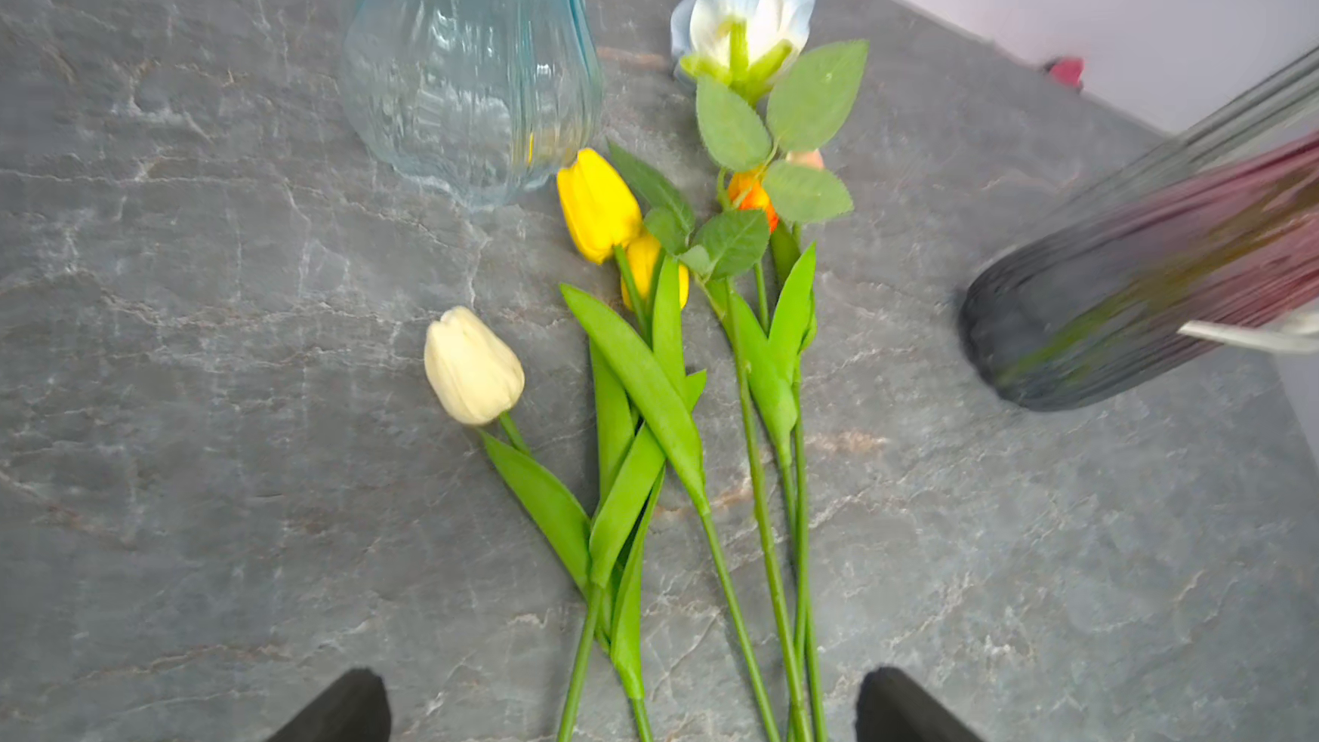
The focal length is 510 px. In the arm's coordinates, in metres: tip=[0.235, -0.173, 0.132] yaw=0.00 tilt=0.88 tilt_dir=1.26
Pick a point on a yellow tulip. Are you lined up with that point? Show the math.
Yellow tulip: at (600, 207)
Going straight down, the gripper lands at: (508, 649)
Gap right in the image ≈ 0.023 m
Gap up in the image ≈ 0.173 m
Image right, in the arm's axes = (cos(yaw), sin(yaw)) = (cos(0.00), sin(0.00)) = (1.000, 0.000)
Image up, in the arm's axes = (-sin(yaw), cos(yaw)) = (0.000, 1.000)
Move = gap right * image right + gap up * image up = 0.023 * (1.000, 0.000) + 0.173 * (0.000, 1.000) = (0.023, 0.173) m
Target = tip + move = (0.235, -0.173) + (0.023, 0.173) = (0.258, 0.000) m
Distance to move = sqrt(0.023^2 + 0.173^2) = 0.175 m
Lined up (within 0.02 m)? 0.175 >= 0.02, so no
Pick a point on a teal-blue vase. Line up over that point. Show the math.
Teal-blue vase: at (419, 22)
Going straight down, the gripper lands at: (508, 649)
Gap right in the image ≈ -0.058 m
Gap up in the image ≈ 0.195 m
Image right, in the arm's axes = (cos(yaw), sin(yaw)) = (cos(0.00), sin(0.00)) = (1.000, 0.000)
Image up, in the arm's axes = (-sin(yaw), cos(yaw)) = (0.000, 1.000)
Move = gap right * image right + gap up * image up = -0.058 * (1.000, 0.000) + 0.195 * (0.000, 1.000) = (-0.058, 0.195) m
Target = tip + move = (0.235, -0.173) + (-0.058, 0.195) = (0.177, 0.022) m
Distance to move = sqrt((-0.058)^2 + 0.195^2) = 0.203 m
Lined up before the move (within 0.02 m)? 0.203 >= 0.02, so no
